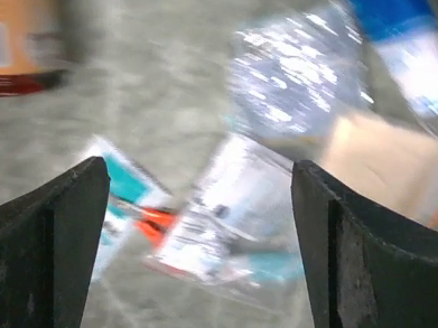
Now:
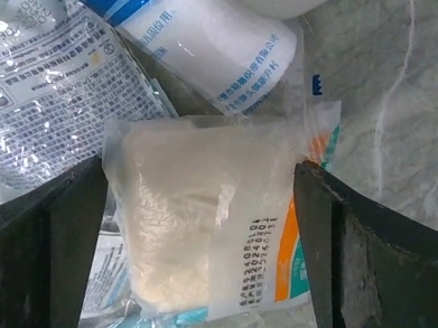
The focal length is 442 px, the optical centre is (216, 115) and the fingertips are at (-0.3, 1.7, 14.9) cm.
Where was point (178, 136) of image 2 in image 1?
[375, 126]
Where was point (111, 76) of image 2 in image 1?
[344, 73]
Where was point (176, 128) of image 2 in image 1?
[374, 120]
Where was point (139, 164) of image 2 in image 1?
[343, 138]
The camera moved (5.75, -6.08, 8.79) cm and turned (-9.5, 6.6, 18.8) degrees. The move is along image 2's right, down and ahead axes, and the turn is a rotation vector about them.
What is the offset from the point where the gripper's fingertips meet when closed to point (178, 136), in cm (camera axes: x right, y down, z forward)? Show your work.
Match in image 1: (375, 126)
Lens distortion: small
Without the rotation = (375, 126) rotated by (9.5, -6.6, -18.8) degrees = (306, 11)
Shift in x = 306 - 178 = 128 px
Pixels from centre = 306 - 216 = 90 px
Depth = (focal length * move right - pixels from centre * move ahead) / shift = (442 * 5.75 - 90 * 8.79) / 128 = (2541.5 - 791.1) / 128 = 1750.4 / 128 = 13.7 cm
Right of the camera = (x - centre x) * depth / focal length = (178 - 216) * 13.7 / 442 = -1.2 cm
Down from the camera = (y - centre y) * depth / focal length = (136 - 115) * 13.7 / 442 = 0.7 cm
Offset = (right, down, depth) - fingertips = (-1.2, 0.7, 13.7) - (-0.3, 1.7, 14.9) = (-0.9, -1.0, -1.2) cm
Between the fingers? maybe
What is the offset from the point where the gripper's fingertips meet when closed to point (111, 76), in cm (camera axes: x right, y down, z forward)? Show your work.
Match in image 1: (344, 73)
Lens distortion: small
Without the rotation = (344, 73) rotated by (9.5, -6.6, -18.8) degrees = (262, -31)
Shift in x = 262 - 111 = 151 px
Pixels from centre = 262 - 216 = 46 px
Depth = (focal length * move right - pixels from centre * move ahead) / shift = (442 * 5.75 - 46 * 8.79) / 151 = (2541.5 - 404.34) / 151 = 2137.16 / 151 = 14.2 cm
Right of the camera = (x - centre x) * depth / focal length = (111 - 216) * 14.2 / 442 = -3.4 cm
Down from the camera = (y - centre y) * depth / focal length = (76 - 115) * 14.2 / 442 = -1.3 cm
Offset = (right, down, depth) - fingertips = (-3.4, -1.3, 14.2) - (-0.3, 1.7, 14.9) = (-3.1, -3.0, -0.7) cm
Between the fingers? no
